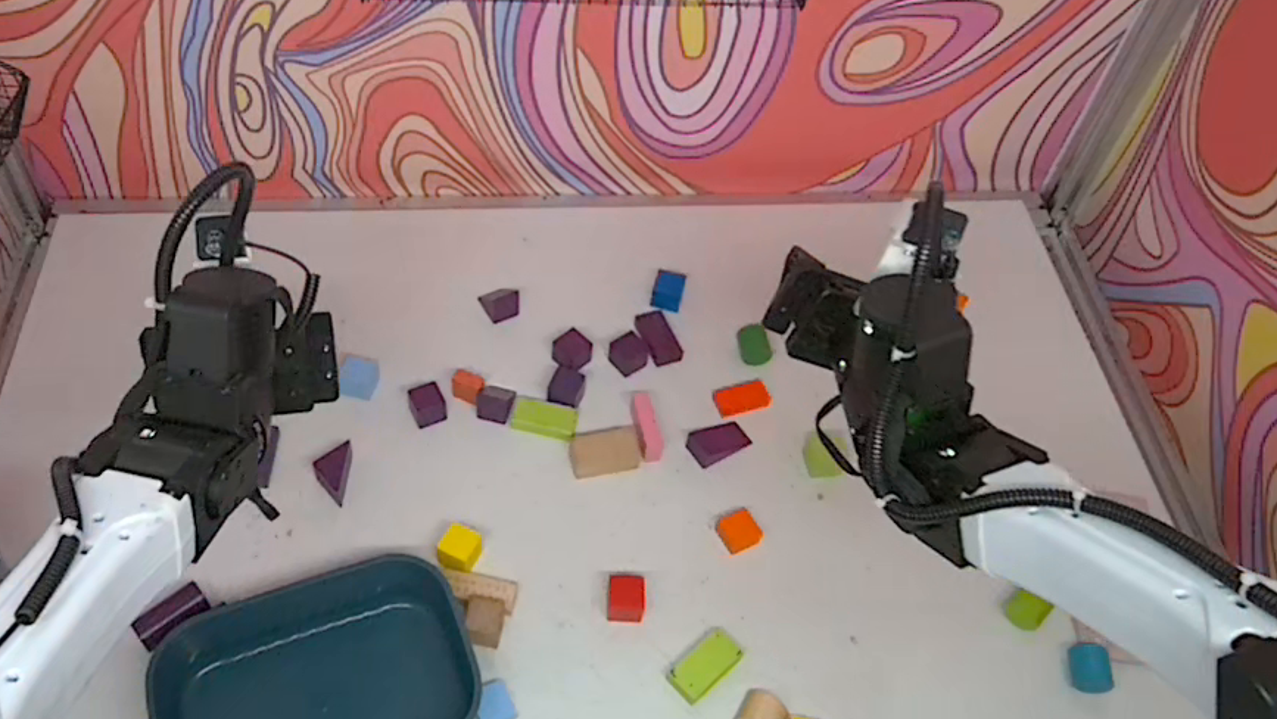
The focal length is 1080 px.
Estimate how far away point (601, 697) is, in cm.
87.7
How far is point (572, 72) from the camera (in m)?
1.147
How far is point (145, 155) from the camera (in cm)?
121.4
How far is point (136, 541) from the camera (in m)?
0.542
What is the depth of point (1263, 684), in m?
0.441
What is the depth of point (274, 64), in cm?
112.5
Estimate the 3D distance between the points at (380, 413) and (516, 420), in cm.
13.7
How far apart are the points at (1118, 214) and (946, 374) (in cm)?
66.9
